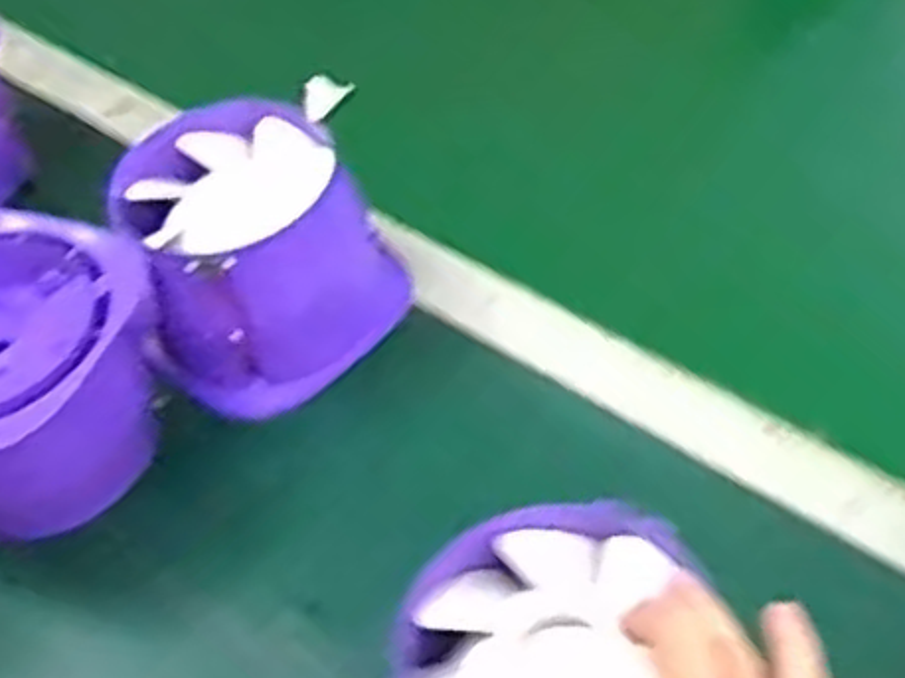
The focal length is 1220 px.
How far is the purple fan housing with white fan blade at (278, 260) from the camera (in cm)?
65.3
